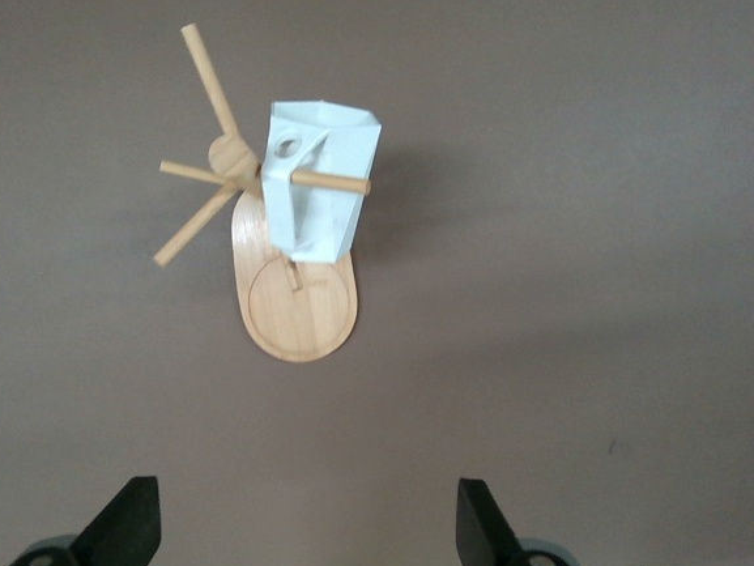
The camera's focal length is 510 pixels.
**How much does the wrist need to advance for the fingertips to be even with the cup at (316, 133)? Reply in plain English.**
Still 0.186 meters.

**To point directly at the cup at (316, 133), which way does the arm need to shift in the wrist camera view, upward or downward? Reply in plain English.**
It has to go up to point at the cup at (316, 133).

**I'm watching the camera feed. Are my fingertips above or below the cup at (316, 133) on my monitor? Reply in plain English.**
The fingertips appear below the cup at (316, 133) in the camera image.

